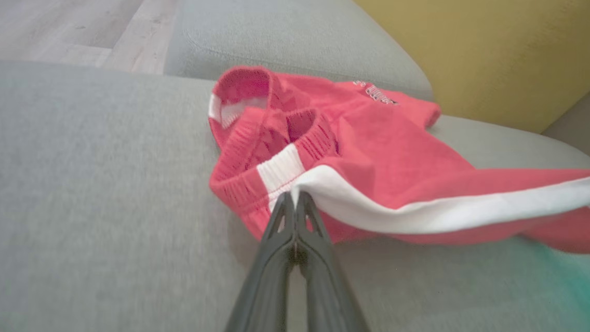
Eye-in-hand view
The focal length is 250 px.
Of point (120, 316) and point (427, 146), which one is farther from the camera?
point (427, 146)
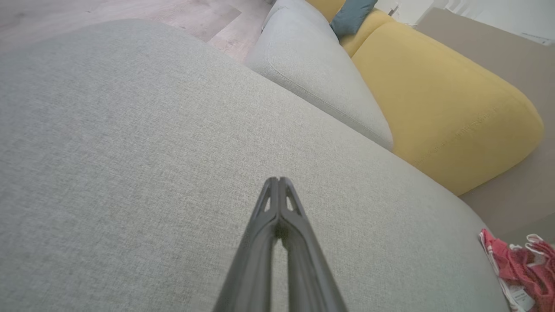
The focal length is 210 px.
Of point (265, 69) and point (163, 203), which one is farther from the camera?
point (265, 69)
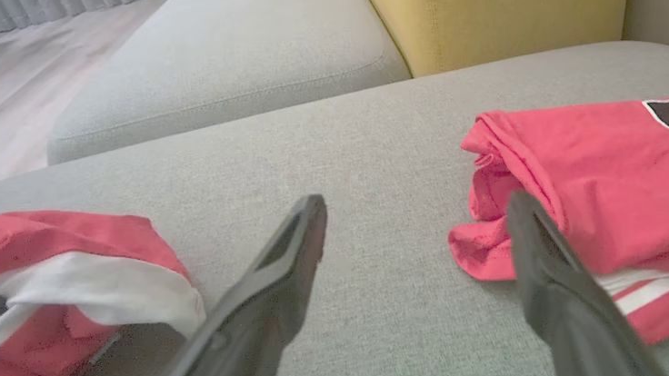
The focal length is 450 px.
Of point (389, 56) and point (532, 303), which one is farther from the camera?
point (389, 56)
